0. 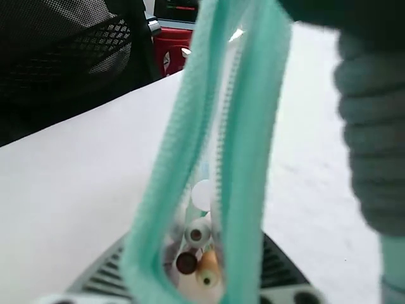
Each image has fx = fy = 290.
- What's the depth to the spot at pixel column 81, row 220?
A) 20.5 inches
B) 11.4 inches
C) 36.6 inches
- B
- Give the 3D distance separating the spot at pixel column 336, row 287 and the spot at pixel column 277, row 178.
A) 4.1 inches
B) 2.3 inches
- A
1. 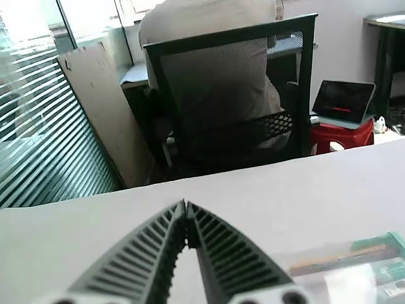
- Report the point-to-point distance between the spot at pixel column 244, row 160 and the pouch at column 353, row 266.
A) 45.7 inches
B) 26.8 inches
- B
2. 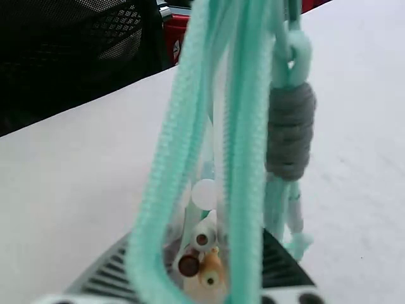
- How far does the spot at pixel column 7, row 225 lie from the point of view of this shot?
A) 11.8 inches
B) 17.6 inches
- A
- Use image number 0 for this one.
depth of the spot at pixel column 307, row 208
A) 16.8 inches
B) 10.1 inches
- B
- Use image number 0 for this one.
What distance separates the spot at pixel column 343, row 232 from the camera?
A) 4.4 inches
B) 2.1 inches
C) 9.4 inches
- C
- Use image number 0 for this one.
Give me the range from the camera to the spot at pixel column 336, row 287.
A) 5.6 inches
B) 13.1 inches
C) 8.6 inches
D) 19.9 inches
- C
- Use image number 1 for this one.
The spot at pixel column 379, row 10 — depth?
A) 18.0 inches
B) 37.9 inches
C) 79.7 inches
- C
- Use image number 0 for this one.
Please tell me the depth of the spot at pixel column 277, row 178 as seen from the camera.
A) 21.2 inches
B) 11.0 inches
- B
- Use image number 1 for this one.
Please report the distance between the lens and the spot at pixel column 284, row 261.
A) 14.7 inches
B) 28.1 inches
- A
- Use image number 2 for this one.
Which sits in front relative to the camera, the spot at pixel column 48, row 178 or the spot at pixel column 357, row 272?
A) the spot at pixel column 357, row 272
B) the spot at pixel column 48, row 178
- A
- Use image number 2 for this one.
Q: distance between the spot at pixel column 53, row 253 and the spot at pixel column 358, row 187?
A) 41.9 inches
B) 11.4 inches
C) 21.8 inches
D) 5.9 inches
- B
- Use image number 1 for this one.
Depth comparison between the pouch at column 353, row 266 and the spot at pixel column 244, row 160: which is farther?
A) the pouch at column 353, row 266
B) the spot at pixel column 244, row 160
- B
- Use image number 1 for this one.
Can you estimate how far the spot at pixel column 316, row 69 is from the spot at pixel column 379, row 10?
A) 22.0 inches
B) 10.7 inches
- A
